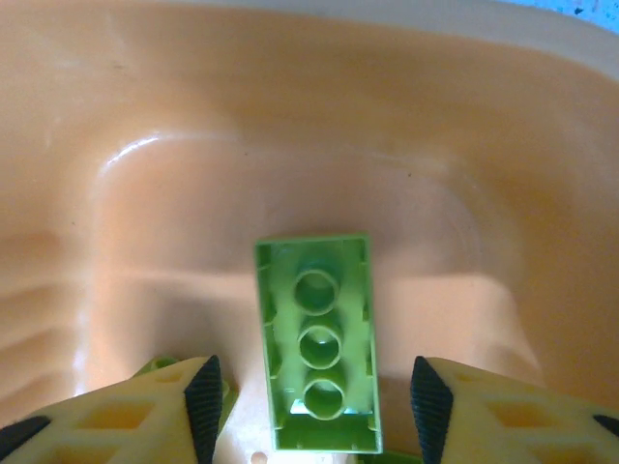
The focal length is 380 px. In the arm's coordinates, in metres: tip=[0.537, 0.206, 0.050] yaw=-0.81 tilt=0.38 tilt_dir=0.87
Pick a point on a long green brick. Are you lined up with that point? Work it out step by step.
Long green brick: at (317, 343)
Spot straight below the gripper: (318, 357)
Offset right in the image ≈ 0.001 m
Offset up in the image ≈ 0.002 m
Image right, in the arm's axes = (cos(yaw), sin(yaw)) = (cos(-0.81), sin(-0.81)) = (0.689, -0.724)
Image up, in the arm's axes = (-sin(yaw), cos(yaw)) = (0.724, 0.689)
Move = offset right × image right + offset up × image up = 0.001 × (0.689, -0.724) + 0.002 × (0.724, 0.689) = (0.002, 0.001) m
Target = tip + move = (0.537, 0.206) + (0.002, 0.001) = (0.539, 0.207) m
Length of the move = √(0.002² + 0.001²) = 0.002 m
Lined up (within 0.02 m)? 0.002 < 0.02, so yes
